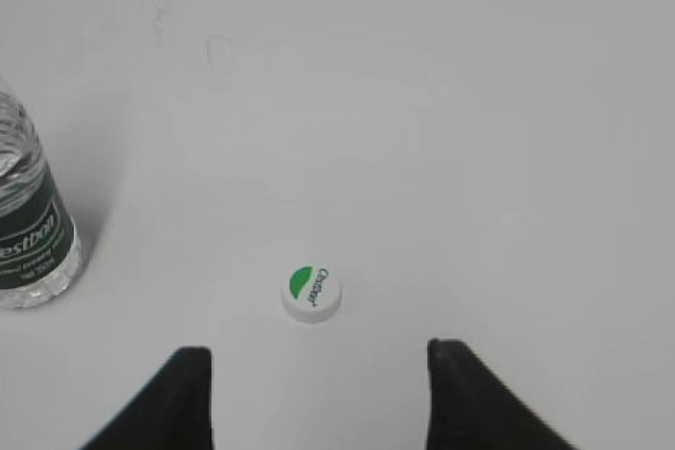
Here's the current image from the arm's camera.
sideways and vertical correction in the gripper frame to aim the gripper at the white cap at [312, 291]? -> 1 mm to the left; 95 mm down.
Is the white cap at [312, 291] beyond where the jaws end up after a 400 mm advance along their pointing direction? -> No.
